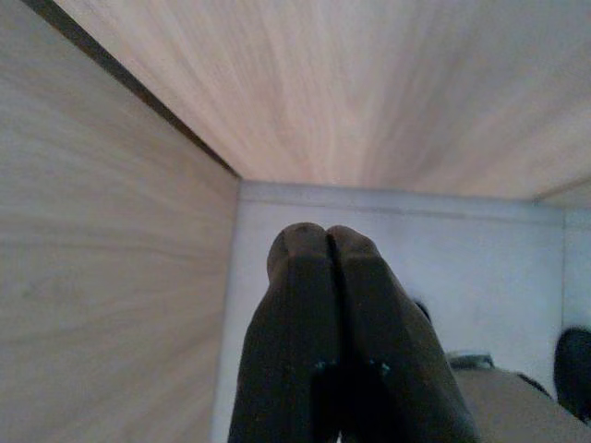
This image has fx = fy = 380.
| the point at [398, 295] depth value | 6.7 cm. |
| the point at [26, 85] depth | 23.2 cm. |
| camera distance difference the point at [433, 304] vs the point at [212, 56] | 38.6 cm. |
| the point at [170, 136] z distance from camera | 39.8 cm. |
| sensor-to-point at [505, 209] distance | 63.2 cm. |
